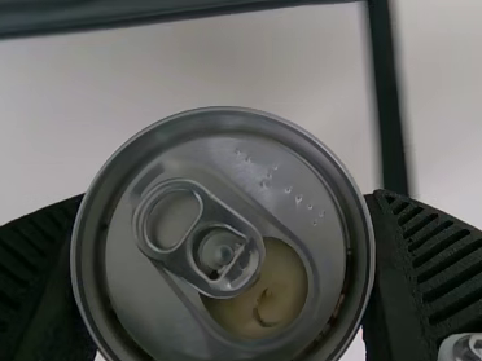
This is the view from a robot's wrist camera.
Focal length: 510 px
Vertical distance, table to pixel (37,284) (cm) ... 21.2
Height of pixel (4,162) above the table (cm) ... 0.0
